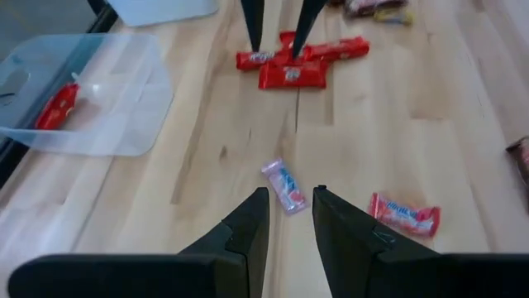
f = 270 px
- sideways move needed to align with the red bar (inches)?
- 11.8 inches to the left
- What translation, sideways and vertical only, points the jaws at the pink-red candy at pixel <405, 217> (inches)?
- 4.5 inches to the right, 3.3 inches down
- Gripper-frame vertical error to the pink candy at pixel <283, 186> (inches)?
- 2.9 inches down
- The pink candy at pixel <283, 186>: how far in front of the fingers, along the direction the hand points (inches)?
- about 6.0 inches
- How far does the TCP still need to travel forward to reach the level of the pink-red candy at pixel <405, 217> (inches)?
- about 4.3 inches
